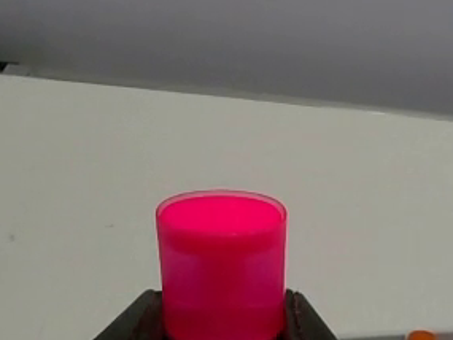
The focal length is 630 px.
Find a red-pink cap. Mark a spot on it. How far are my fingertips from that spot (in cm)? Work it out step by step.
Where the fingertips would meet: at (225, 307), depth ≈ 14.9 cm
Red-pink cap: at (221, 237), depth ≈ 12.4 cm
Ahead = object depth - fingertip depth = 12.4 - 14.9 = -2.5 cm
Right of the fingertips ≈ 0.0 cm
Down from the fingertips ≈ -1.7 cm
Distance = √(ahead² + right² + down²) = √((-2.5)² + 0.0² + (-1.7)²) = 3.0 cm
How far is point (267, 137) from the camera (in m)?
0.466
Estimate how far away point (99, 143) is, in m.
0.461
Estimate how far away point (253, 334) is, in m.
0.133
